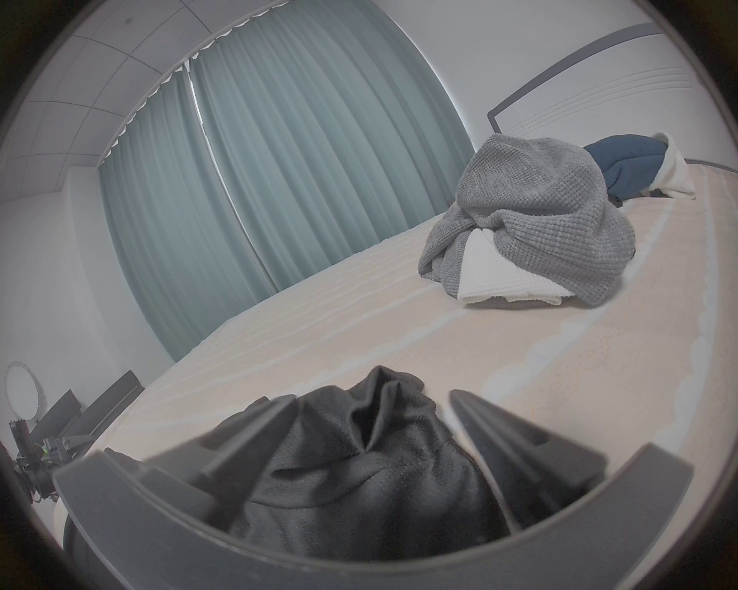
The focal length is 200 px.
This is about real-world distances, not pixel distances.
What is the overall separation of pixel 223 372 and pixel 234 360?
0.123 feet

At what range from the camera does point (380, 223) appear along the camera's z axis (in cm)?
123.4

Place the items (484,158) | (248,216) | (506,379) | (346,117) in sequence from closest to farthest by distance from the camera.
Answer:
(506,379), (484,158), (346,117), (248,216)

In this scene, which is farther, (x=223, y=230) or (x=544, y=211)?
(x=223, y=230)

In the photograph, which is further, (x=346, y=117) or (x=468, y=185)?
(x=346, y=117)

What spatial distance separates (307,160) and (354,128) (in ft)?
1.213

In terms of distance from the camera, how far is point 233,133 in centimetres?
96.1

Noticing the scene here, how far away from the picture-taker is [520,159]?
0.123 meters

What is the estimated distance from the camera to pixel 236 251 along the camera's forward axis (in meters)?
1.260

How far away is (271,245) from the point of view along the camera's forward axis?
1.247 meters

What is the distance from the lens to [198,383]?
11.50 inches

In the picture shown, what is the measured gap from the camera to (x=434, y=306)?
0.183 m

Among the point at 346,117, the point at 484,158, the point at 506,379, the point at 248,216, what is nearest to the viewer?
the point at 506,379

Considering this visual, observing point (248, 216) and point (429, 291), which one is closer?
point (429, 291)

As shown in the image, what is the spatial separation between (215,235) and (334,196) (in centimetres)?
95.0

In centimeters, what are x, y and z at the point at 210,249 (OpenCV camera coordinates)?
(-121.0, -35.2, 125.0)

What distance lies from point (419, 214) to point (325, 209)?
2.024 feet

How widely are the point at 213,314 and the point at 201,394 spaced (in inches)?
61.51

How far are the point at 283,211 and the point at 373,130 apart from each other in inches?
31.24

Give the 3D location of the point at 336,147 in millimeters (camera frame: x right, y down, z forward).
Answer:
(-207, -945, 1088)

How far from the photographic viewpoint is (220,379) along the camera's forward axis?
0.259 m

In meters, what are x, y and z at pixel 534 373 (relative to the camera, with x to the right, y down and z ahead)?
(0.082, 0.038, 0.077)

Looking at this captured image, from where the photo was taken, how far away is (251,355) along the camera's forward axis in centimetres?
30.0
